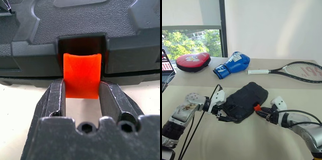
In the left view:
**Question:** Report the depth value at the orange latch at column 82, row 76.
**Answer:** The orange latch at column 82, row 76 sits about 10.1 cm away.

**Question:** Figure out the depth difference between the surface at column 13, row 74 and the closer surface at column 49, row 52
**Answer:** 2.9 cm.

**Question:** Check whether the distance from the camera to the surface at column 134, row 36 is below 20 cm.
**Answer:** Yes.

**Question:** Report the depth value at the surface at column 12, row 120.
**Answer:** Maybe 13.3 cm.

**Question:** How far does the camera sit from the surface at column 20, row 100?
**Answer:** About 14.3 cm.

